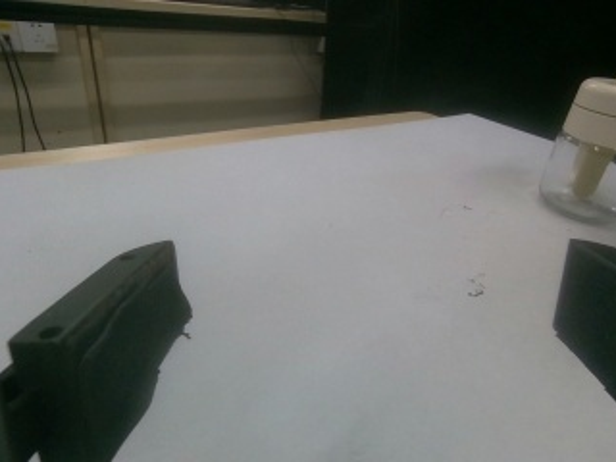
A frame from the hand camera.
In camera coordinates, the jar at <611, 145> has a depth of 13.0 in.
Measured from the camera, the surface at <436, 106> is 43.1 in away.
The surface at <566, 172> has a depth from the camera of 14.3 in.
